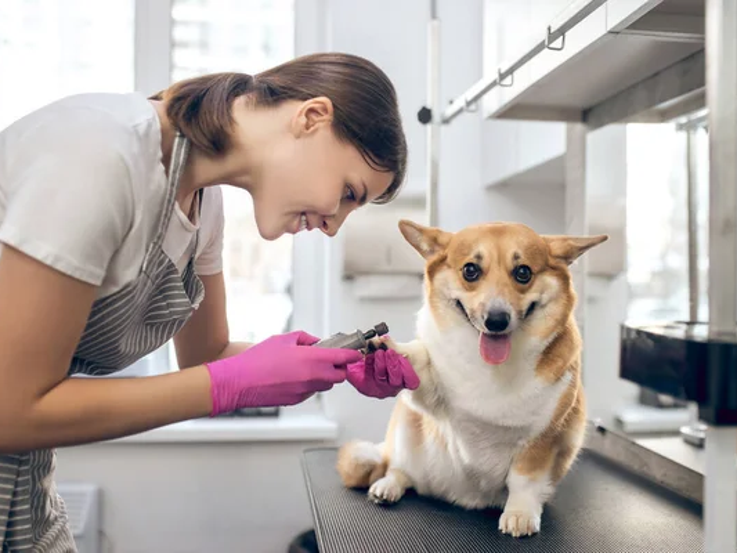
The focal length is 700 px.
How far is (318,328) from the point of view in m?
2.14

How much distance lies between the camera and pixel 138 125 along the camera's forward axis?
0.80 m

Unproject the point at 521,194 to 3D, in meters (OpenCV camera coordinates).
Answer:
(0.43, -0.23, 1.97)

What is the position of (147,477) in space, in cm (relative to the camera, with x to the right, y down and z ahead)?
(-60, 55, 192)

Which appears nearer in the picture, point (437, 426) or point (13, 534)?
point (13, 534)

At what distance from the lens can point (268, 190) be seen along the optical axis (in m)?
0.91

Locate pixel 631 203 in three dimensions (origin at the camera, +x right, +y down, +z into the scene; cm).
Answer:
(52, -14, 138)

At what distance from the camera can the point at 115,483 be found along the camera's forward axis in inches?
75.4

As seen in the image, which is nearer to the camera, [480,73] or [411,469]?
[411,469]

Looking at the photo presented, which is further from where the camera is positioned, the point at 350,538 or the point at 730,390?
the point at 350,538

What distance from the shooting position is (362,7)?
6.45 ft

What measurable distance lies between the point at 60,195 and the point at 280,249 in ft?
4.80

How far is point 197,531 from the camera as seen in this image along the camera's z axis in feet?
6.35

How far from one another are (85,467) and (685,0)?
69.9 inches

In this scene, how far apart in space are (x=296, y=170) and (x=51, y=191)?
0.98 feet

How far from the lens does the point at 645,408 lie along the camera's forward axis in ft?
4.32

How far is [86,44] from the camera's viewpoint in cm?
207

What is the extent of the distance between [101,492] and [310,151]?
1.42 meters

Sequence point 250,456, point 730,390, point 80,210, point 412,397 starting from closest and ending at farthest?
point 730,390
point 80,210
point 412,397
point 250,456

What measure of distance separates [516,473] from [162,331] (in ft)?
1.77

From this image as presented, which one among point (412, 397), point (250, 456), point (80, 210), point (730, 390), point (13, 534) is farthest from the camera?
point (250, 456)

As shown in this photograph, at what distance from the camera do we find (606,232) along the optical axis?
4.63 feet

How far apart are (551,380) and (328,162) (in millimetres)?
442
